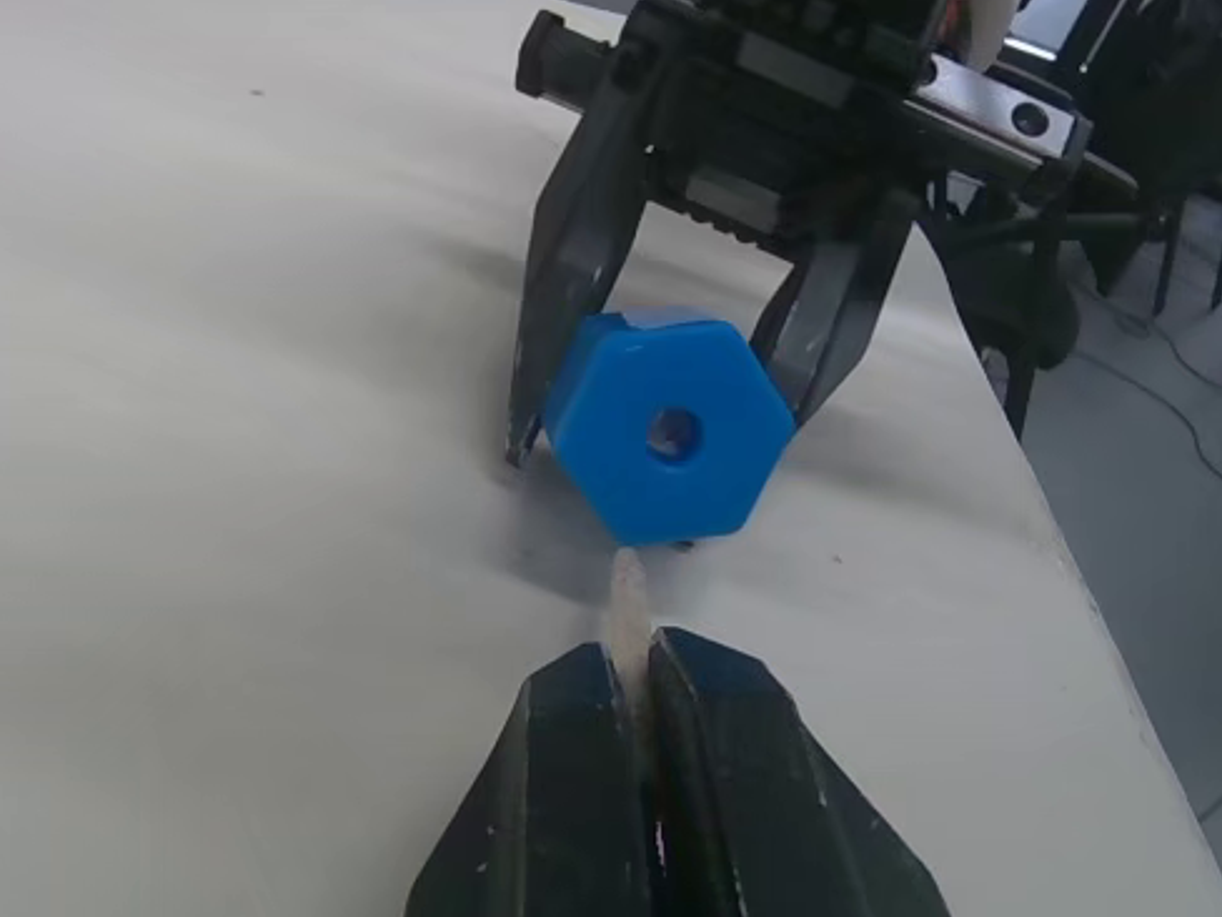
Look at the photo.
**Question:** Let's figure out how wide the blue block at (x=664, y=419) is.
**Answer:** Around 1.2in across.

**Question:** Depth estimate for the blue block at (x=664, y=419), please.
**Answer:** I'd say 5.5in.

